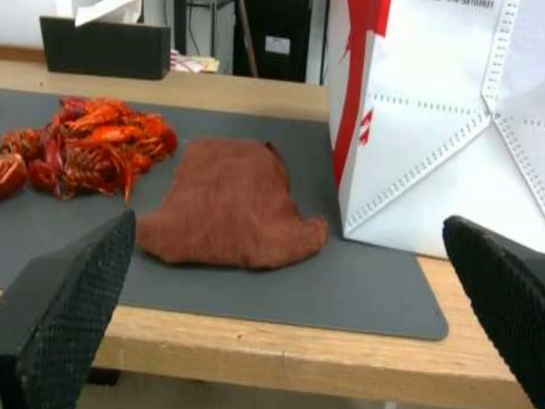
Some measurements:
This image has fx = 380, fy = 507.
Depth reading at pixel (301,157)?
0.519 metres.
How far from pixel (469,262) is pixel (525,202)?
0.262 metres.
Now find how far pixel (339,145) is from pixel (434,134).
0.099 metres.
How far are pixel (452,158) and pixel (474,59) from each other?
0.060 metres.
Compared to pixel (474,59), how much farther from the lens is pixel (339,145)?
0.096 metres.
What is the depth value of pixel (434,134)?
0.314 metres.
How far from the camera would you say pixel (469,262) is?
0.113 metres.
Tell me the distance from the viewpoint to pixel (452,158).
0.320 metres.
